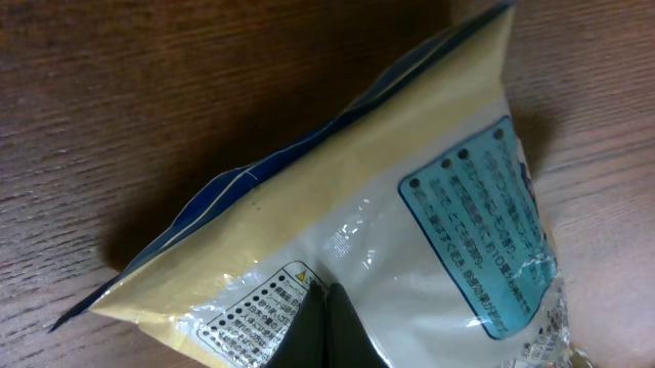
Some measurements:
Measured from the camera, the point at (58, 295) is 9.6 centimetres away.
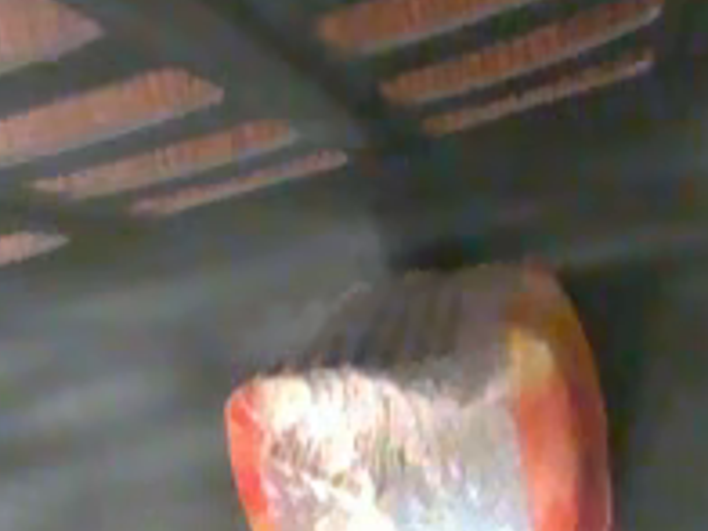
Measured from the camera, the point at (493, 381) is 7.9 centimetres away.
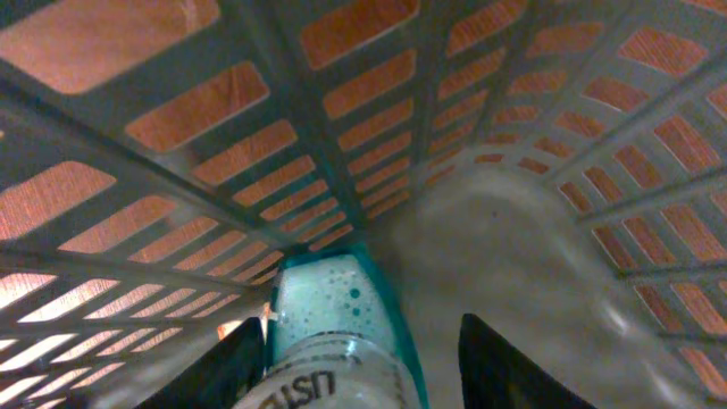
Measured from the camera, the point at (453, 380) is 20.5 centimetres away.
